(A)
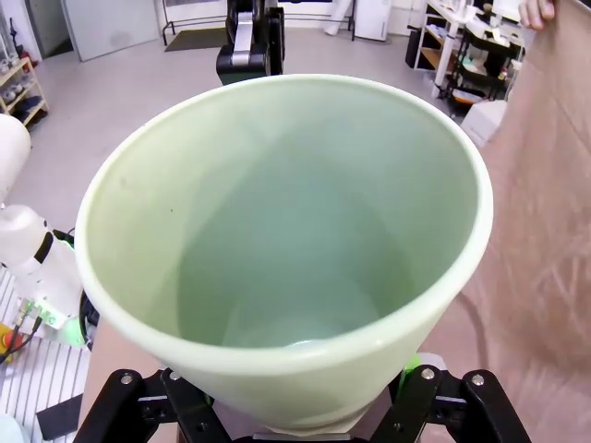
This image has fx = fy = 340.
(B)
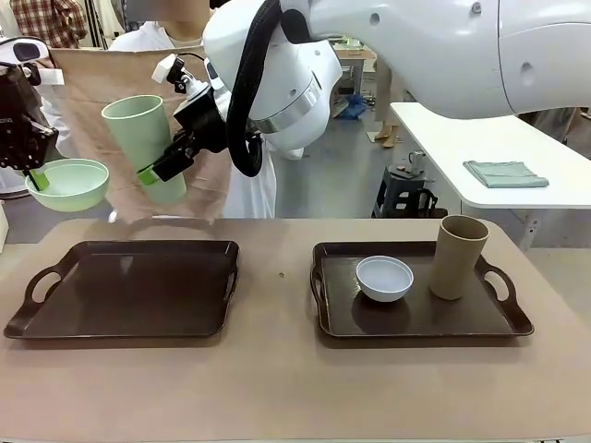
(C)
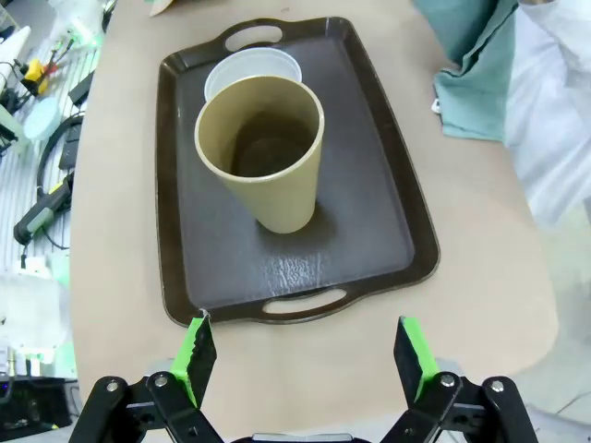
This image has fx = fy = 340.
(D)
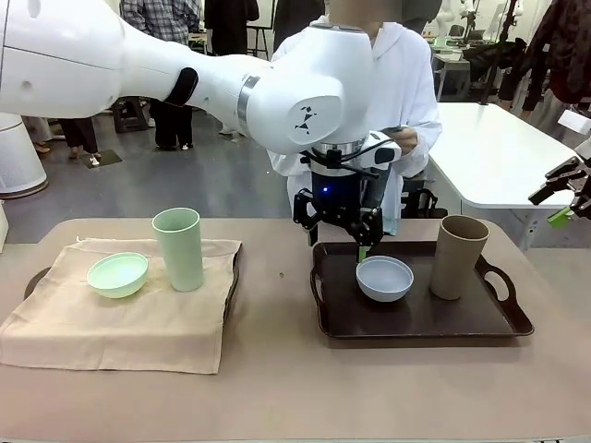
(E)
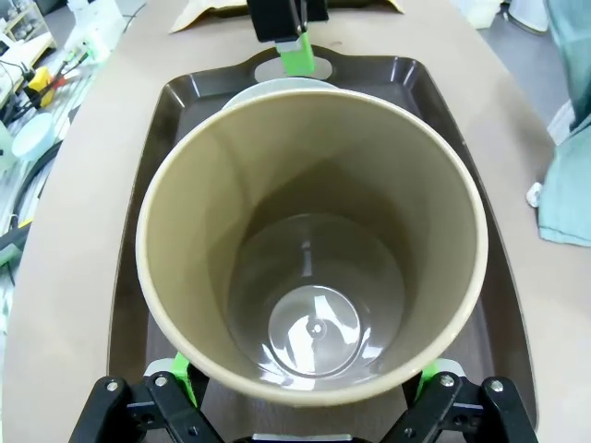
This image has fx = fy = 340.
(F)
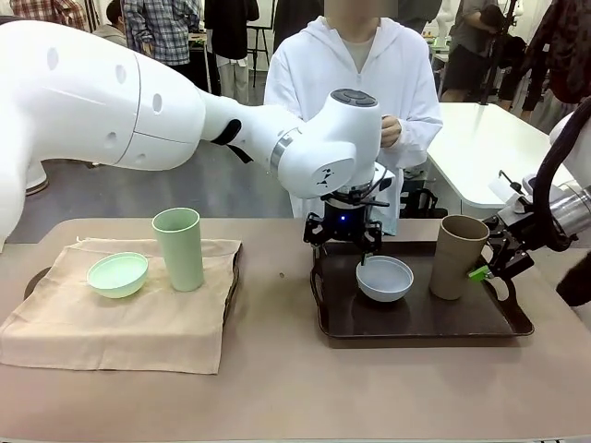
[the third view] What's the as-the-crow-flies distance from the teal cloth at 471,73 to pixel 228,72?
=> I get 30.2 cm.
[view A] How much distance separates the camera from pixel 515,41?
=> 181.0 cm, roughly.
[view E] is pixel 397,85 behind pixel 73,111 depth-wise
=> no
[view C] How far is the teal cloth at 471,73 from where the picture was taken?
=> Its depth is about 34.6 cm.
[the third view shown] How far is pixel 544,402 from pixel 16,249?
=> Approximately 183.5 cm.
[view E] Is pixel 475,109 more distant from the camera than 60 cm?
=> no
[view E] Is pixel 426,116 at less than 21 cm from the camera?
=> no
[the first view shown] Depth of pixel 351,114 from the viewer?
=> Around 11.0 cm.
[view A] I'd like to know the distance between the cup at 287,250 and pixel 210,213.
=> Straight line: 4.0 cm.
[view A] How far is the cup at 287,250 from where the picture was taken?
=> It's 15.0 cm away.
